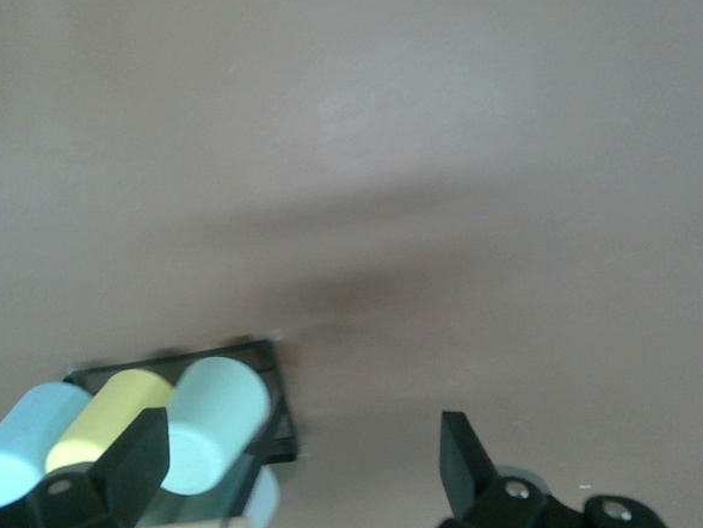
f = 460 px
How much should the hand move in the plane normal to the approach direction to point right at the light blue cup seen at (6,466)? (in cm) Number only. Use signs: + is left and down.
(+22.5, +11.1)
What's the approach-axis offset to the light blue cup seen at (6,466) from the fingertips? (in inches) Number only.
6.0
